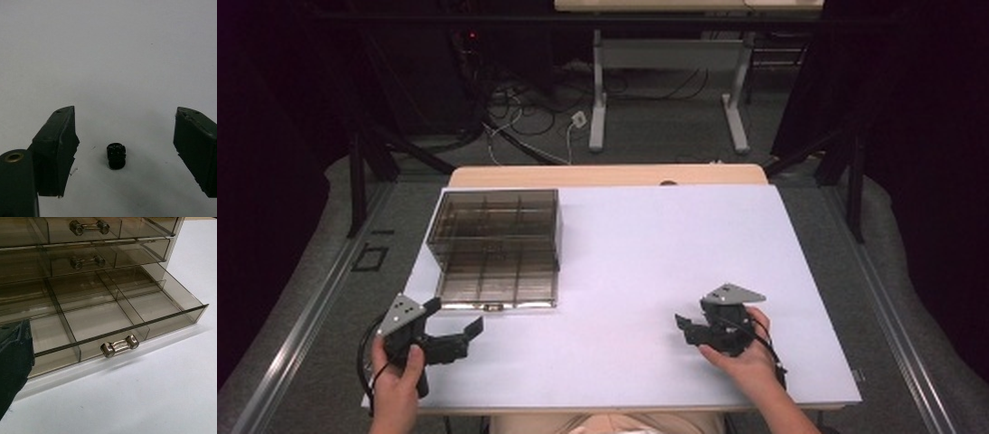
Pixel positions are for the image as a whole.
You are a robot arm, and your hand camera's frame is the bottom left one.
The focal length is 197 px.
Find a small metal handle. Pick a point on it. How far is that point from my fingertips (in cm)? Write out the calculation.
Where the fingertips would meet: pixel (132, 338), depth ≈ 11.4 cm
Small metal handle: pixel (119, 346), depth ≈ 17.6 cm
Ahead = object depth - fingertip depth = 17.6 - 11.4 = 6.2 cm
Right of the fingertips ≈ -0.6 cm
Down from the fingertips ≈ 1.1 cm
Total distance = sqrt(ahead^2 + right^2 + down^2) = sqrt(6.2^2 + (-0.6)^2 + 1.1^2) = 6.3 cm
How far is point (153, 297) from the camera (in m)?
0.262
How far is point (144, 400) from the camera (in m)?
0.162
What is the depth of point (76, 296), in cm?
23.8
